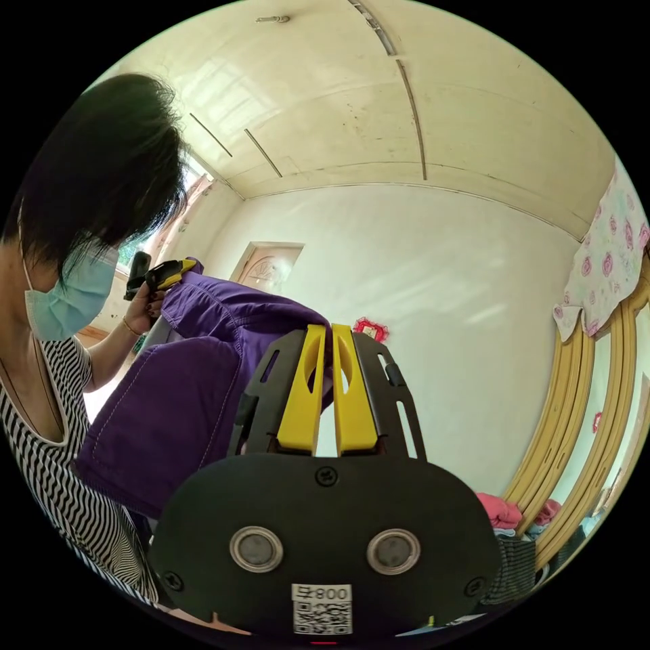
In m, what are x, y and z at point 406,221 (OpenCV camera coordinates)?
(0.795, -1.090, 1.640)

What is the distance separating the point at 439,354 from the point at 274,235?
8.393 ft

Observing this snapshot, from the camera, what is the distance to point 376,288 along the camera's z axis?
1596 millimetres

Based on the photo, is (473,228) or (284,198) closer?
(473,228)

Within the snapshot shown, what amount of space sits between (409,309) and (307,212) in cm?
196.2

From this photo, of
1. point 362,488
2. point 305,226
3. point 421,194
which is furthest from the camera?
point 305,226

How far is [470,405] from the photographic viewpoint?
1.004 meters

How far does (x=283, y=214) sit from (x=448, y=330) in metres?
2.737

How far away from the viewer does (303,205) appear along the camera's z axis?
2.438m

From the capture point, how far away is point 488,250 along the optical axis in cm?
120.6

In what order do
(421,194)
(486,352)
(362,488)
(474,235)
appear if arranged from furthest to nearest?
1. (421,194)
2. (474,235)
3. (486,352)
4. (362,488)

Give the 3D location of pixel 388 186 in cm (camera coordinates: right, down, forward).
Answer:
(74.1, -175.2, 186.7)

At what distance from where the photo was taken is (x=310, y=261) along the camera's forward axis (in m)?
2.048

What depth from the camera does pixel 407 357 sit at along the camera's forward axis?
131.7 cm

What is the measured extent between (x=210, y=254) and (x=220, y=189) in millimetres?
1416

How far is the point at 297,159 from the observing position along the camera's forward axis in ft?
6.467

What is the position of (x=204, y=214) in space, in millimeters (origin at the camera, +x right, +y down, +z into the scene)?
(-2499, -2326, 2950)

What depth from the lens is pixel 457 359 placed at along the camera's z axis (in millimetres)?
1141

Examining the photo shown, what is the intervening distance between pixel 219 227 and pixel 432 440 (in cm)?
484.3

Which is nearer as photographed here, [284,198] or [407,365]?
[407,365]

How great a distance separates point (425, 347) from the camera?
1.278m

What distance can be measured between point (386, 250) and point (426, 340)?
0.924m

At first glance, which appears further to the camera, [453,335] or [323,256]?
[323,256]
